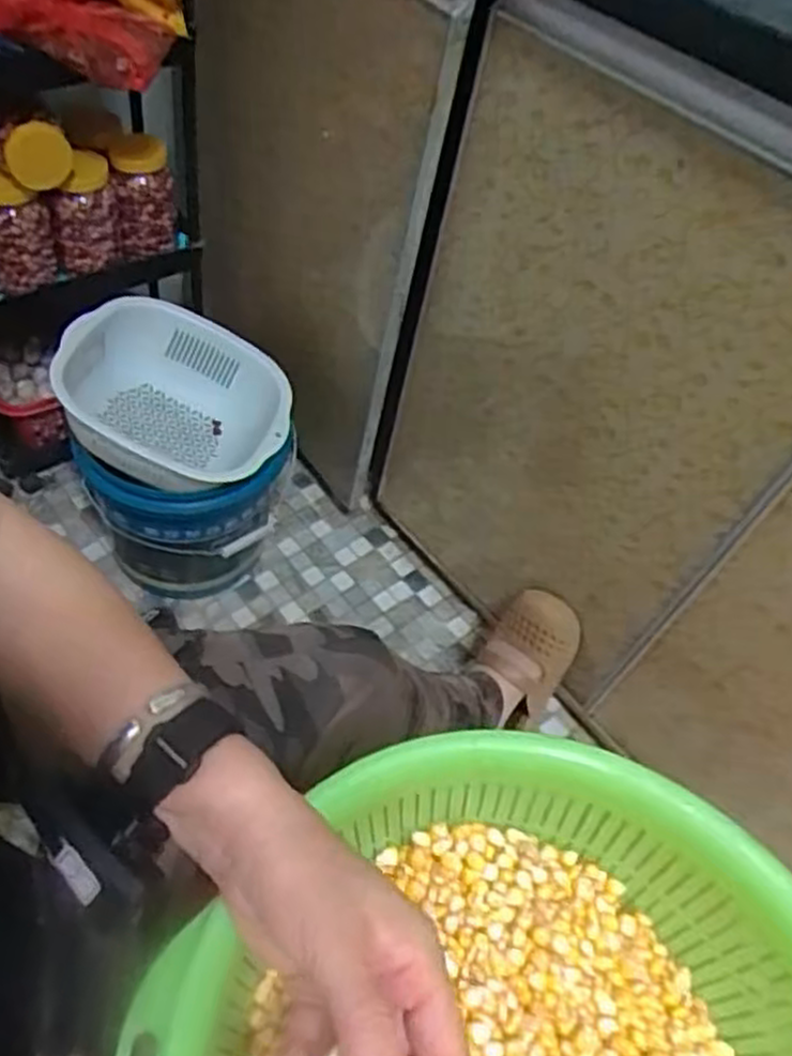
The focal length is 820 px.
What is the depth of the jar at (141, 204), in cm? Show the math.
Endpoints: (134, 132), (151, 258)
True size ≈ 16.6 cm
Size in the image = sqrt((151 - 134)^2 + (258 - 132)^2) = 127 px
Depth = focal length * true size / size in the image = 820 * 16.6 / 127 = 107.2 cm
